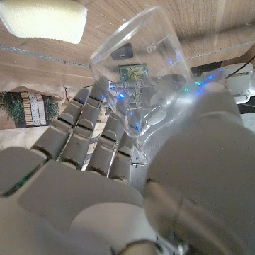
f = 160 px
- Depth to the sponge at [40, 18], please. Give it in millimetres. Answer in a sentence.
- From where the picture was taken, the sponge at [40, 18] is about 185 mm away.
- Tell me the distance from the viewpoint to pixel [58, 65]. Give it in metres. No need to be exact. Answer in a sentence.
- The depth of pixel [58, 65] is 0.43 m.
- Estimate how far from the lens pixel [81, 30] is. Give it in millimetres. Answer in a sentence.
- Relative to the camera, pixel [81, 30] sits at a depth of 224 mm.
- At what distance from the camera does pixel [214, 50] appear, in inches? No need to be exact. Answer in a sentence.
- The distance between the lens and pixel [214, 50] is 22 in.
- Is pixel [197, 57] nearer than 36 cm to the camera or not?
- no
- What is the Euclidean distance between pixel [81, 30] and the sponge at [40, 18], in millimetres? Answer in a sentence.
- Taking depth into account, pixel [81, 30] and the sponge at [40, 18] are 56 mm apart.
